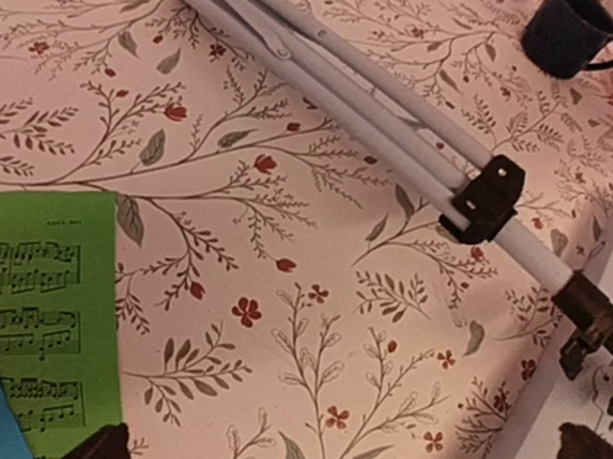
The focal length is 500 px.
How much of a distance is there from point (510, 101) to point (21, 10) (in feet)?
1.501

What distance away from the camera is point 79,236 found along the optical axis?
27.5 centimetres

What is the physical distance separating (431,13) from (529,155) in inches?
7.53

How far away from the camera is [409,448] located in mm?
269

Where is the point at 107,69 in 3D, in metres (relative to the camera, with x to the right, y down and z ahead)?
(-0.150, -0.117, 0.337)

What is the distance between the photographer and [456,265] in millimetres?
340

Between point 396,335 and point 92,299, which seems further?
point 396,335

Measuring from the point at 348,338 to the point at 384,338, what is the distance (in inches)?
0.95

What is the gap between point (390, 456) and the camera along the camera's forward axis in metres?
0.264

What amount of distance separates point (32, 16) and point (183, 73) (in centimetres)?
14.5

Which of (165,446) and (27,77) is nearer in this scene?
(165,446)

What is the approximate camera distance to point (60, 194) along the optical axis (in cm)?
28.3

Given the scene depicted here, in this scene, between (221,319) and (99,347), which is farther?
(221,319)

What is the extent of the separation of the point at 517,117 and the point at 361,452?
343 millimetres

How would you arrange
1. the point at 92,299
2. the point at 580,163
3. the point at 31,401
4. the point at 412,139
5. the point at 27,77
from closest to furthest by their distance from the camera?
the point at 31,401, the point at 92,299, the point at 412,139, the point at 27,77, the point at 580,163

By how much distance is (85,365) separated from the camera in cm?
24.3

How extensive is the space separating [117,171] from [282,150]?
0.375ft

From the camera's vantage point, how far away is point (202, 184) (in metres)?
0.316

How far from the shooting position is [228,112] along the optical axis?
34.8 centimetres

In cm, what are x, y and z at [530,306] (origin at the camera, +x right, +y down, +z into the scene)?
(16.5, 5.9, 34.1)

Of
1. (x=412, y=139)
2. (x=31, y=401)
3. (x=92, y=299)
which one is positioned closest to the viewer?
(x=31, y=401)

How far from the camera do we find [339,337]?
0.292m

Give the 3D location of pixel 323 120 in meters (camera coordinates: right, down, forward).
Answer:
(0.012, -0.082, 0.369)
